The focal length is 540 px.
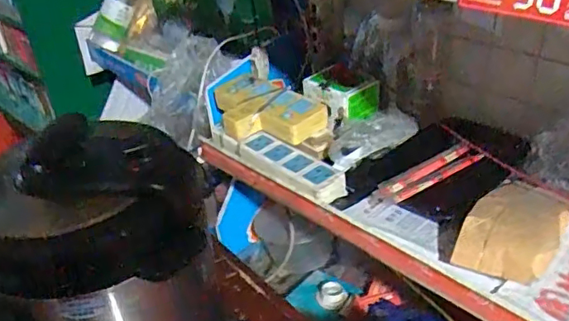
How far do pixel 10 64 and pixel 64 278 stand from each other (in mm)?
1288

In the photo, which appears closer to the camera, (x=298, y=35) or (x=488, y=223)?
(x=488, y=223)

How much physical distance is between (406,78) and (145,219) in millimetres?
464

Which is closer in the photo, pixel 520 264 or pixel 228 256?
pixel 520 264

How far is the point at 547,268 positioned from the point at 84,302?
49.3cm

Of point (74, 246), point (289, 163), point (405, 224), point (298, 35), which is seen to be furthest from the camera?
point (298, 35)

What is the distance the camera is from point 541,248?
554 millimetres

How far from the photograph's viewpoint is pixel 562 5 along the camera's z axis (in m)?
0.375

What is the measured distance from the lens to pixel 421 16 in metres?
0.790

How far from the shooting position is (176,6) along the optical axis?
3.683 ft

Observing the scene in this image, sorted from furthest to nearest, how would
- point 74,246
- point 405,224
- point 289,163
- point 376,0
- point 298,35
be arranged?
point 298,35 → point 376,0 → point 289,163 → point 405,224 → point 74,246

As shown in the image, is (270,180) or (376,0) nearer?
(270,180)

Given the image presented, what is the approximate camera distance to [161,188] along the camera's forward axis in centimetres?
57.6

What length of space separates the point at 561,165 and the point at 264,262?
0.646 metres

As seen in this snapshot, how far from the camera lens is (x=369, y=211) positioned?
701mm

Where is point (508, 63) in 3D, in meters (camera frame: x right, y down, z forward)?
(0.335, -0.145, 0.806)

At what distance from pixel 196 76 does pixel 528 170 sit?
562mm

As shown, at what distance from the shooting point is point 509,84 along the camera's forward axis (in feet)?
2.658

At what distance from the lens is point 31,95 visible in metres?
1.577

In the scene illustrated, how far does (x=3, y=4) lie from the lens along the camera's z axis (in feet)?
4.906

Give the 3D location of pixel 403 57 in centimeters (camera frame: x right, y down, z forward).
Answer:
(17.9, -15.5, 81.4)

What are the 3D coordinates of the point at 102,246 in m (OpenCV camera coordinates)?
(-0.183, 0.087, 0.541)

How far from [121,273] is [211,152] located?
0.309 meters
